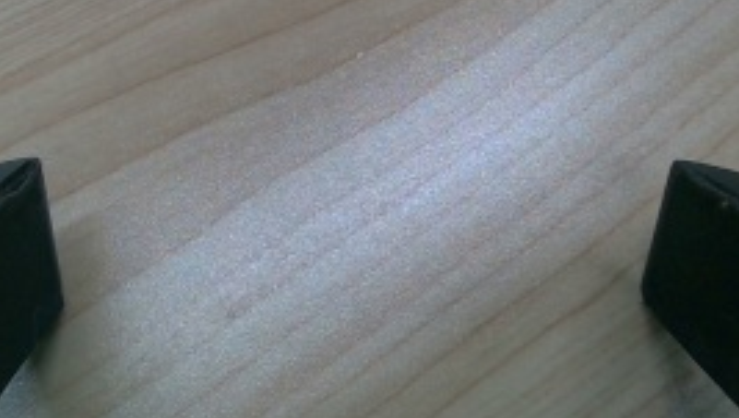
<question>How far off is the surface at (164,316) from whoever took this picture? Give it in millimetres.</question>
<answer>95 mm</answer>
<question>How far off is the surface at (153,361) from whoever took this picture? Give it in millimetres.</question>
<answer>92 mm</answer>
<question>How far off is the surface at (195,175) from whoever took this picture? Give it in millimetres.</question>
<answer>104 mm</answer>
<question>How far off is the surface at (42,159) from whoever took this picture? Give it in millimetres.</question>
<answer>102 mm</answer>
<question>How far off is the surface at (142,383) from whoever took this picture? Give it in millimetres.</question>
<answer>91 mm</answer>
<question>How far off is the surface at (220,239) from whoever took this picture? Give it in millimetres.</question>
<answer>100 mm</answer>
